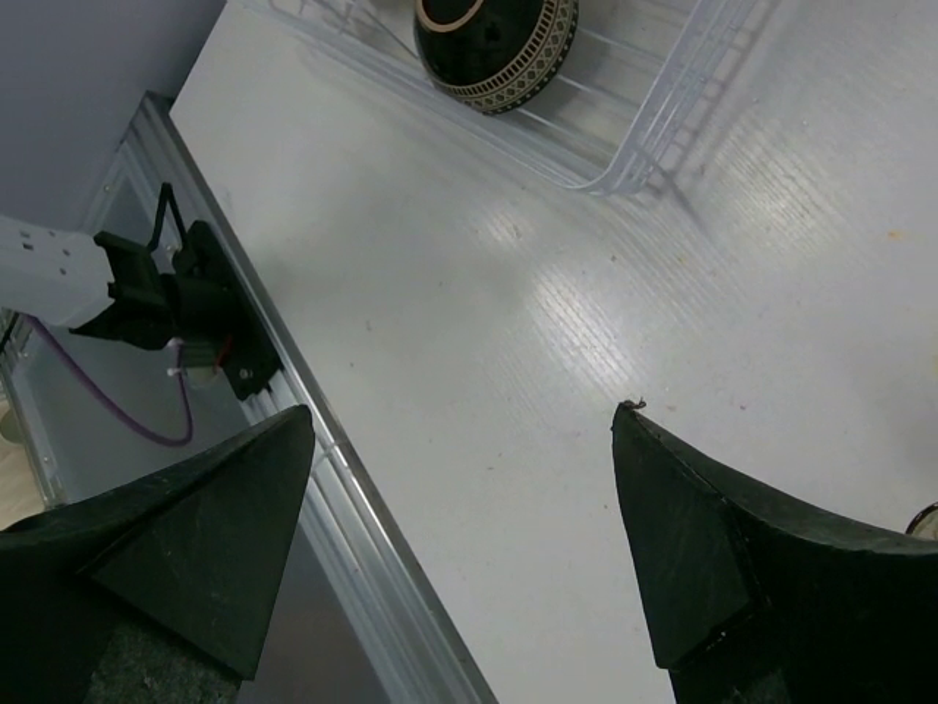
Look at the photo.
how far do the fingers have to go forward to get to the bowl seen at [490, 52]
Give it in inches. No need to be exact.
11 inches

